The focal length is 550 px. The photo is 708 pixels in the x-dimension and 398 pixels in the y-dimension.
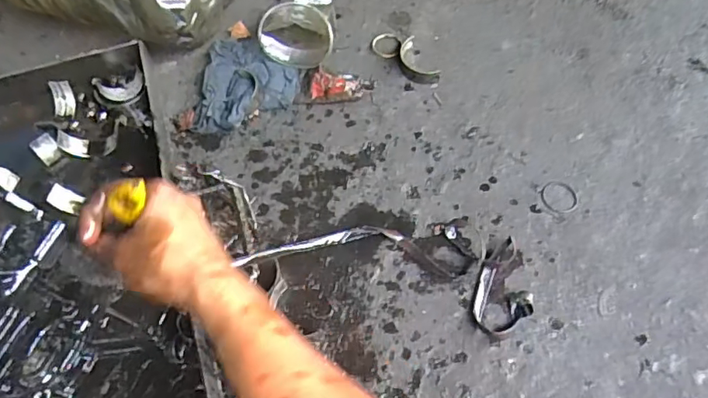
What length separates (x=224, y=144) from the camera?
2.294ft

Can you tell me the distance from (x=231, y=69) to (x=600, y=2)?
1.777ft

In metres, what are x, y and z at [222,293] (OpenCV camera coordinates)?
(-0.082, 0.058, 0.338)

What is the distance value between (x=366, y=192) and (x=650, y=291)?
1.067 ft

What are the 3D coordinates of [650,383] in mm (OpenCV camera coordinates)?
(288, 179, 529)

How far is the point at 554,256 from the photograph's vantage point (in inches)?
23.63

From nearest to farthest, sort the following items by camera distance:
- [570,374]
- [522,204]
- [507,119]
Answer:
[570,374], [522,204], [507,119]

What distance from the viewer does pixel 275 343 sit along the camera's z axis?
12.49 inches

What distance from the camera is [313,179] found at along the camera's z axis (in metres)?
0.665

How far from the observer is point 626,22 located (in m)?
0.775

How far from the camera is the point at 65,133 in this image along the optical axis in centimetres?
69.2

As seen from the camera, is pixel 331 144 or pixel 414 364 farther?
pixel 331 144

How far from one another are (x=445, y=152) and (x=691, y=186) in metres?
0.287

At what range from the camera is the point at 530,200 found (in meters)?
0.634

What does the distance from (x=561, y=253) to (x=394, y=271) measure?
0.185 m

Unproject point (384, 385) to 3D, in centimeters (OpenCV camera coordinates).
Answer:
(3.0, 18.4, 54.0)

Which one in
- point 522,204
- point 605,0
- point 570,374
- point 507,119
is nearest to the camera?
point 570,374

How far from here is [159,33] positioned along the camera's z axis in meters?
0.693

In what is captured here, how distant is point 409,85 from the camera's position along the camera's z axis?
2.405 ft

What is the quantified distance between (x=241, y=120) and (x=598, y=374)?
1.631ft

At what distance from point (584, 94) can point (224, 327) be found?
1.908 feet

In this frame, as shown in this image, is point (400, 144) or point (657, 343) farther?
point (400, 144)

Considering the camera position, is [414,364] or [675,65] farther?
[675,65]
